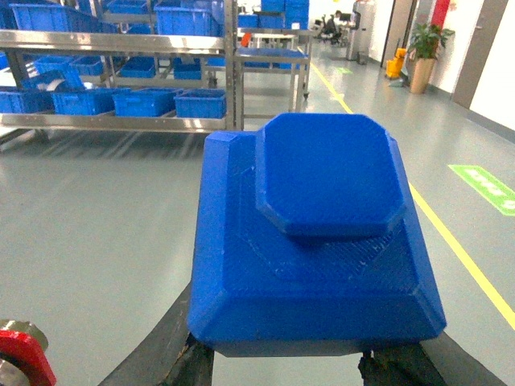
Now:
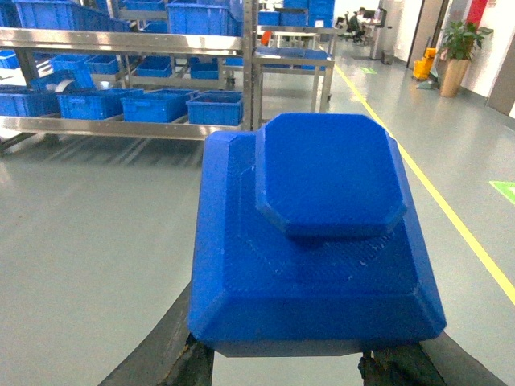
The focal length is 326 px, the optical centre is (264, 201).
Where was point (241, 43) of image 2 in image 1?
[223, 43]
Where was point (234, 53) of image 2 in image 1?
[217, 52]
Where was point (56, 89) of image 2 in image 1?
[48, 88]
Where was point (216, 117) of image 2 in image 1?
[202, 111]
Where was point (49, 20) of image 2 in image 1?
[44, 23]
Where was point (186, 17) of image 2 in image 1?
[172, 20]
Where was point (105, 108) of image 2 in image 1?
[97, 104]
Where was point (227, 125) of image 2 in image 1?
[212, 117]
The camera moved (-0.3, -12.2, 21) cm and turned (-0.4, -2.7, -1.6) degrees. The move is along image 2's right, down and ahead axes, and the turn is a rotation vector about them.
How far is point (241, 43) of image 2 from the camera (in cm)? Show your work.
Match in image 1: (223, 43)
Lens distortion: small
Corrected for the turn = (223, 43) rotated by (0.4, 2.7, 1.6) degrees = (243, 40)
Parallax in y = 40 - 43 = -3 px, too small to triangulate
Depth ≈ 194.7 cm
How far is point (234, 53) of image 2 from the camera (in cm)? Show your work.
Match in image 1: (217, 52)
Lens distortion: small
Corrected for the turn = (217, 52) rotated by (0.4, 2.7, 1.6) degrees = (237, 49)
Parallax in y = 49 - 53 = -4 px, too small to triangulate
Depth ≈ 192.0 cm
